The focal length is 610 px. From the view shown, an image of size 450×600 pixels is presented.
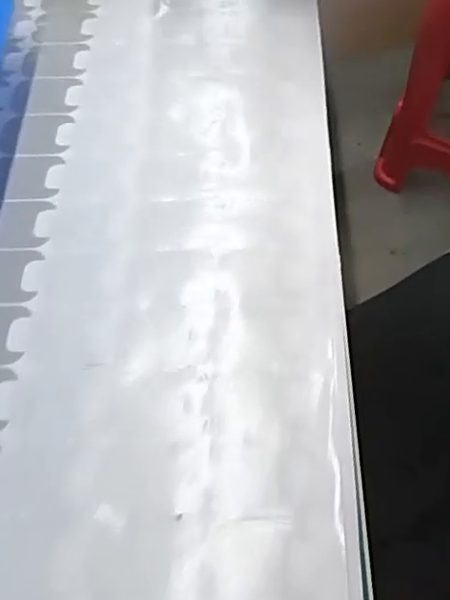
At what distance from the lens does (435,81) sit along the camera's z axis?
38.99 inches

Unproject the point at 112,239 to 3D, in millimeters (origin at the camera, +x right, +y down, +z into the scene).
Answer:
(-46, -27, 260)

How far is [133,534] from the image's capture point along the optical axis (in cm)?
20.5

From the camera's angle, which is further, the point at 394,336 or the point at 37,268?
the point at 394,336

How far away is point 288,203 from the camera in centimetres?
26.0

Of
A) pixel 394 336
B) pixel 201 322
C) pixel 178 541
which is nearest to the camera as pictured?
pixel 178 541

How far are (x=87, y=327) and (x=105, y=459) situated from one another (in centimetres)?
5.1

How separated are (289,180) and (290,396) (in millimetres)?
98

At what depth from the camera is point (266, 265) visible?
24.8cm

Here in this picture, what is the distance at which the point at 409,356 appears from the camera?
37.6 centimetres

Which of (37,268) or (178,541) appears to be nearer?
(178,541)

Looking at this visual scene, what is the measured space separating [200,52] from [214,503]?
22.4cm

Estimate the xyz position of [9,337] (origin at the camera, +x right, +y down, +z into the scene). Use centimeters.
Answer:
(-8.3, 1.3, 24.3)

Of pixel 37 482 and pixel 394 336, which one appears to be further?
pixel 394 336

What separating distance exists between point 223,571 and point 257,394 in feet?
0.190

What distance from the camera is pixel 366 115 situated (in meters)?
1.197

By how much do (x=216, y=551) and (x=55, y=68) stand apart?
246 mm

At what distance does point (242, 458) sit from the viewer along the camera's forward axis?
0.212 metres

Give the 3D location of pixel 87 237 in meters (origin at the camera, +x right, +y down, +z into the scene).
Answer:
(-0.058, -0.028, 0.261)

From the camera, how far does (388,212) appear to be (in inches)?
44.13

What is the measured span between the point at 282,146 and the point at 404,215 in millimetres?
906

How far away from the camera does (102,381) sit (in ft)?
0.755

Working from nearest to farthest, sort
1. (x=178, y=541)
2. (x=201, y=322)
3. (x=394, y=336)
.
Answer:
(x=178, y=541), (x=201, y=322), (x=394, y=336)
